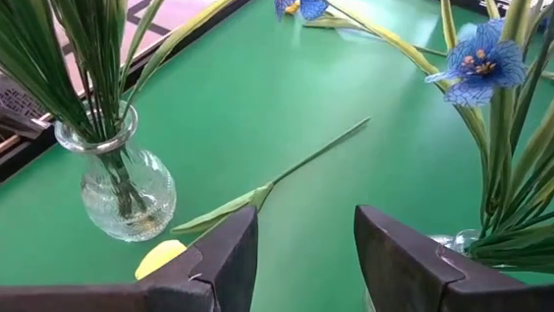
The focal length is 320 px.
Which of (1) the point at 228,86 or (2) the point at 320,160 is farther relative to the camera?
(1) the point at 228,86

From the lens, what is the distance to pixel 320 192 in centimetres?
35.1

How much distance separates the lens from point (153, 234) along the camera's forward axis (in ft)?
0.949

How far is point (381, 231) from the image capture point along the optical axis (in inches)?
3.23

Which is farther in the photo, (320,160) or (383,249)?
(320,160)

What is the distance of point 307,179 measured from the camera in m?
0.360

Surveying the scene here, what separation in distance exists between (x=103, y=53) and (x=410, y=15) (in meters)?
0.629

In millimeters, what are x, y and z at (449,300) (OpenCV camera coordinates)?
(31, 26, 55)

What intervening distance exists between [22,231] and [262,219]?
22.2 centimetres

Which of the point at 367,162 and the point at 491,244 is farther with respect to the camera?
the point at 367,162

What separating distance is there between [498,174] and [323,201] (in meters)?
0.203

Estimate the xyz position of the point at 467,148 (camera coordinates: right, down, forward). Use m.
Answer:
(0.253, -0.010, 0.422)

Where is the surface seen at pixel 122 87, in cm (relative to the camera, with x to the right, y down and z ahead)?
(-9.6, -4.3, 19.9)

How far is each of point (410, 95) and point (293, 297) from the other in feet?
1.143

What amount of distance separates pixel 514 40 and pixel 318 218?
247mm

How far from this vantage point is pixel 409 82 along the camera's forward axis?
1.641 feet

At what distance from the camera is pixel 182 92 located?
432 millimetres

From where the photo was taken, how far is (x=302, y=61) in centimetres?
50.5

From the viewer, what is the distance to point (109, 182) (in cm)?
23.1

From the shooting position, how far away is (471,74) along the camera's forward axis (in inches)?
4.63

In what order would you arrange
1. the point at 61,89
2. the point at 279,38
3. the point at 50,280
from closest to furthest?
the point at 61,89, the point at 50,280, the point at 279,38

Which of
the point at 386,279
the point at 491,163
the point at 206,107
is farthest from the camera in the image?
the point at 206,107

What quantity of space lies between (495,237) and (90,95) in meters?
0.242
